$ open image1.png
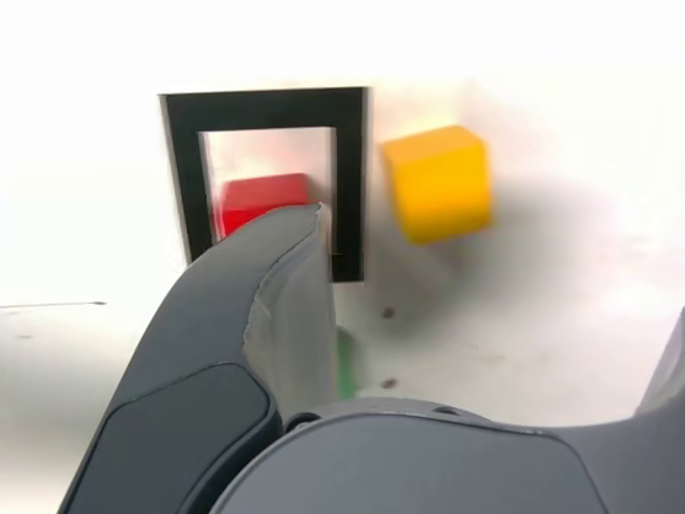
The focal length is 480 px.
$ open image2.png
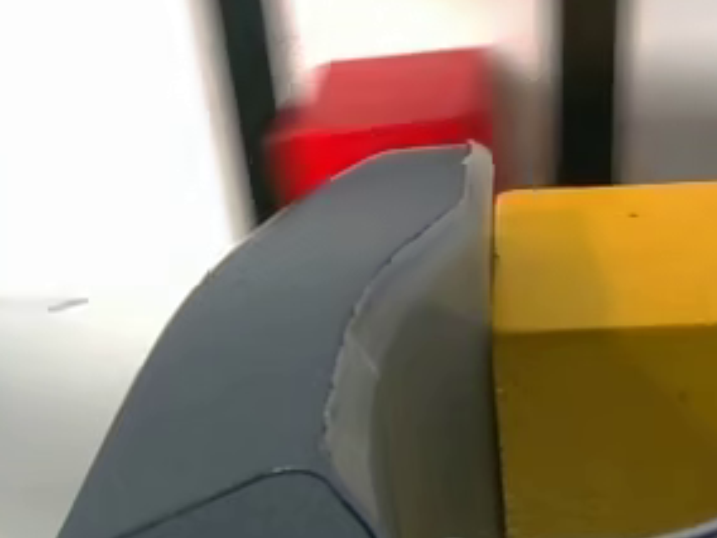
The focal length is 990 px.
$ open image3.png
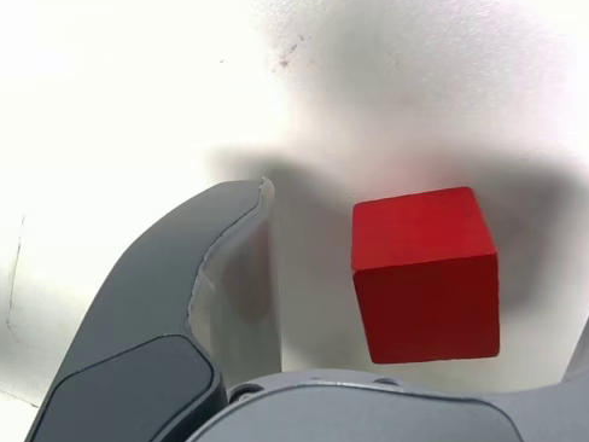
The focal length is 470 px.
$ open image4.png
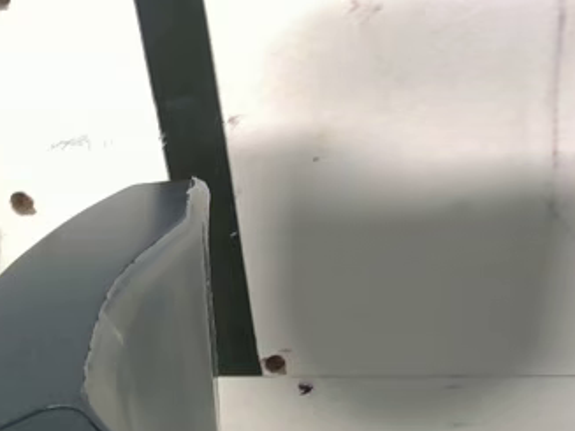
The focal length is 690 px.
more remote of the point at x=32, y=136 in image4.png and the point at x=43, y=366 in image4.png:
point at x=32, y=136 in image4.png
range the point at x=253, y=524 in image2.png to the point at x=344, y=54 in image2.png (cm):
17
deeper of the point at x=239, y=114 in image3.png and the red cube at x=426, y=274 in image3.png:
point at x=239, y=114 in image3.png
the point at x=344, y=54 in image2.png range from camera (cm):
23
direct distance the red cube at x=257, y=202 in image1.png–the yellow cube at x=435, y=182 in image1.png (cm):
8
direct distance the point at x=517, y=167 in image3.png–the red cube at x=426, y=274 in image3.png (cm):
6
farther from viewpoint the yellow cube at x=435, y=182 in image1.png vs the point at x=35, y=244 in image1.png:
point at x=35, y=244 in image1.png
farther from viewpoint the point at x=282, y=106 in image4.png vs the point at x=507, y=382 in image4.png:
point at x=507, y=382 in image4.png
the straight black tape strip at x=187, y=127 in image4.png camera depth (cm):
21
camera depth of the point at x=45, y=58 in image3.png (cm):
15
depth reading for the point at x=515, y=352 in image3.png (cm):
20
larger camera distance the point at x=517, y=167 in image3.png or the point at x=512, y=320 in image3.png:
point at x=512, y=320 in image3.png
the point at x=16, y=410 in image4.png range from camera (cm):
7
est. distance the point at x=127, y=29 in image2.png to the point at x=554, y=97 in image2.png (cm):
10
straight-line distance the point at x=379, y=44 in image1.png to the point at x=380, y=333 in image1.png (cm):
16
